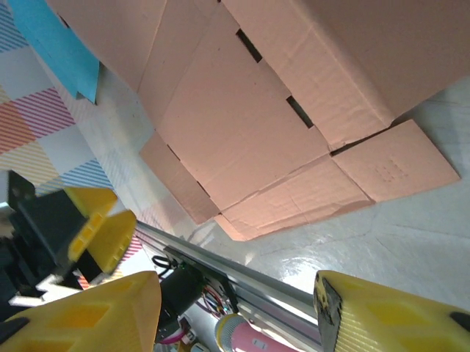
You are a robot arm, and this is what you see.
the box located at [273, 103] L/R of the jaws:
Right
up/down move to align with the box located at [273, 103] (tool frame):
3.5 cm up
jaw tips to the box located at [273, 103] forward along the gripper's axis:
11.1 cm
